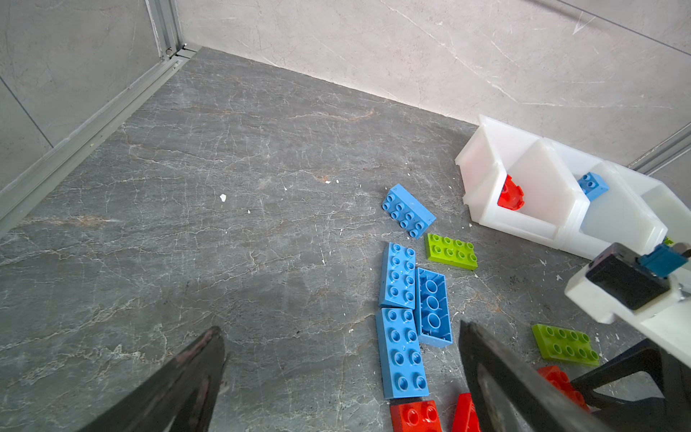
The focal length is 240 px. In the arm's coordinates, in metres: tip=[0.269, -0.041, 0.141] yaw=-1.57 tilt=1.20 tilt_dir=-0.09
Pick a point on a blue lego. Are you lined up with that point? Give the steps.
Blue lego: pixel (404, 207)
Spot straight below the gripper: (304, 392)
Offset right in the image ≈ 0.104 m
Offset up in the image ≈ 0.175 m
Image right, in the arm's axes = (cos(yaw), sin(yaw)) = (cos(-1.57), sin(-1.57)) = (0.001, -1.000)
Image up, in the arm's axes = (-sin(yaw), cos(yaw)) = (1.000, 0.001)
Move = offset right × image right + offset up × image up = 0.104 × (0.001, -1.000) + 0.175 × (1.000, 0.001) = (0.175, -0.104) m
Target = tip + move = (0.269, -0.041) + (0.175, -0.104) = (0.444, -0.145) m
Length of the move = √(0.175² + (-0.104)²) = 0.204 m
Lined up (within 0.02 m)? 0.204 ≥ 0.02, so no
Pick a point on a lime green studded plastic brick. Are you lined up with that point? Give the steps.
Lime green studded plastic brick: pixel (562, 344)
Spot straight below the gripper: (304, 392)
Offset right in the image ≈ 0.279 m
Offset up in the image ≈ 0.043 m
Image right, in the arm's axes = (cos(yaw), sin(yaw)) = (cos(-1.57), sin(-1.57)) = (0.001, -1.000)
Image up, in the arm's axes = (-sin(yaw), cos(yaw)) = (1.000, 0.001)
Move = offset right × image right + offset up × image up = 0.279 × (0.001, -1.000) + 0.043 × (1.000, 0.001) = (0.043, -0.279) m
Target = tip + move = (0.269, -0.041) + (0.043, -0.279) = (0.312, -0.320) m
Length of the move = √(0.043² + (-0.279)²) = 0.282 m
Lined up (within 0.02 m)? 0.282 ≥ 0.02, so no
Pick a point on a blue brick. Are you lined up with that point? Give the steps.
Blue brick: pixel (404, 378)
Spot straight below the gripper: (304, 392)
Offset right in the image ≈ 0.077 m
Offset up in the image ≈ 0.007 m
Image right, in the arm's axes = (cos(yaw), sin(yaw)) = (cos(-1.57), sin(-1.57)) = (0.001, -1.000)
Image up, in the arm's axes = (-sin(yaw), cos(yaw)) = (1.000, 0.001)
Move = offset right × image right + offset up × image up = 0.077 × (0.001, -1.000) + 0.007 × (1.000, 0.001) = (0.007, -0.077) m
Target = tip + move = (0.269, -0.041) + (0.007, -0.077) = (0.276, -0.118) m
Length of the move = √(0.007² + (-0.077)²) = 0.077 m
Lined up (within 0.02 m)? 0.077 ≥ 0.02, so no
